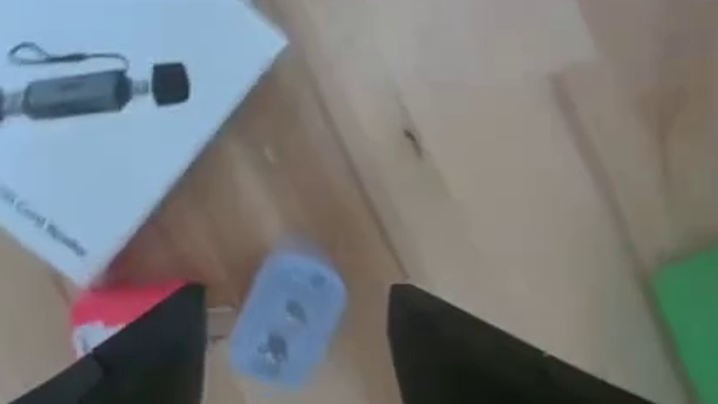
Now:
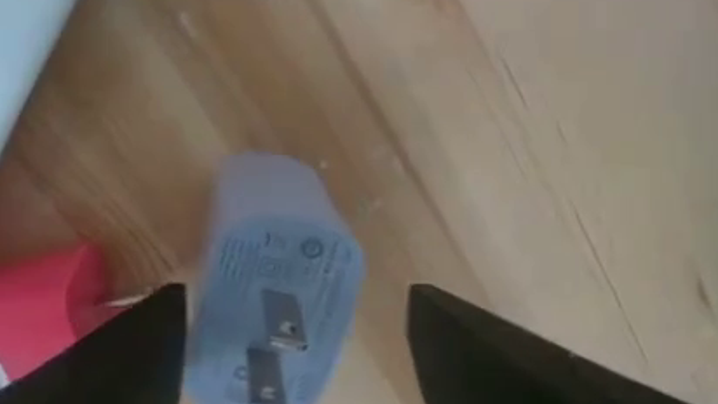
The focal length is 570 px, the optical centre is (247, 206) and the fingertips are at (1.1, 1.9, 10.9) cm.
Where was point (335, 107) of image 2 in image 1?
[349, 210]
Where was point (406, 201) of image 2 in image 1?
[386, 268]
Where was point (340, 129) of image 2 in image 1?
[350, 224]
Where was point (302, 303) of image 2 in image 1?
[307, 310]
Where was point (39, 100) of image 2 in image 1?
[179, 188]
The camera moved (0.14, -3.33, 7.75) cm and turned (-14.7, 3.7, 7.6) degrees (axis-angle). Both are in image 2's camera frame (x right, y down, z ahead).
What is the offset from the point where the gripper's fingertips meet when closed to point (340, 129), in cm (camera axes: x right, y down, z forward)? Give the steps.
Same point in image 1: (350, 224)
Lens distortion: small
Without the rotation = (350, 224) rotated by (14.7, -3.7, -7.6) degrees = (306, 65)
Shift in y = 65 - 129 = -64 px
Pixels from centre = 65 - 206 = -141 px
Depth = (focal length · move down - pixels from centre · move ahead) / shift = (570 · (-3.33) - (-141) · 7.75) / (-64) = (-1898.1 - (-1092.75)) / (-64) = -805.35 / (-64) = 12.6 cm
Right of the camera = (x - centre x) · depth / focal length = (340 - 247) · 12.6 / 570 = 2.1 cm
Down from the camera = (y - centre y) · depth / focal length = (129 - 206) · 12.6 / 570 = -1.7 cm
From the fingertips = (right, down, depth) - fingertips = (2.1, -1.7, 12.6) - (1.1, 1.9, 10.9) = (1.0, -3.6, 1.7) cm
Between the fingers? no
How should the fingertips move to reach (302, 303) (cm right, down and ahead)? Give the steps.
Same point in image 1: (307, 310)
Lens distortion: small
Without the rotation = (307, 310) rotated by (14.7, -3.7, -7.6) degrees = (273, 157)
Shift in y = 157 - 303 = -146 px
Pixels from centre = 157 - 206 = -49 px
Depth = (focal length · move down - pixels from centre · move ahead) / shift = (570 · (-3.33) - (-49) · 7.75) / (-146) = (-1898.1 - (-379.75)) / (-146) = -1518.35 / (-146) = 10.4 cm
Right of the camera = (x - centre x) · depth / focal length = (302 - 247) · 10.4 / 570 = 1.0 cm
Down from the camera = (y - centre y) · depth / focal length = (303 - 206) · 10.4 / 570 = 1.8 cm
From the fingertips = (right, down, depth) - fingertips = (1.0, 1.8, 10.4) - (1.1, 1.9, 10.9) = (-0.1, -0.1, -0.5) cm
Between the fingers? yes
